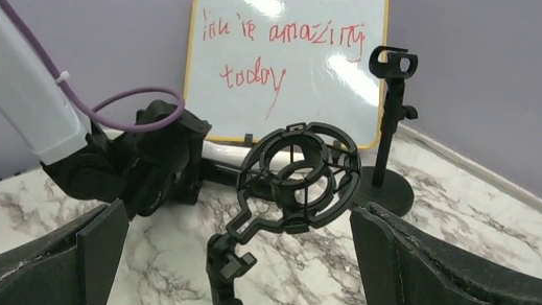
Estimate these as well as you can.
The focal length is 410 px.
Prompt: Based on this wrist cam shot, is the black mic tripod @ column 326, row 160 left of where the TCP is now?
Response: no

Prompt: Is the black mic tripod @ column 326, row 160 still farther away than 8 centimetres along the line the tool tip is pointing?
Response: yes

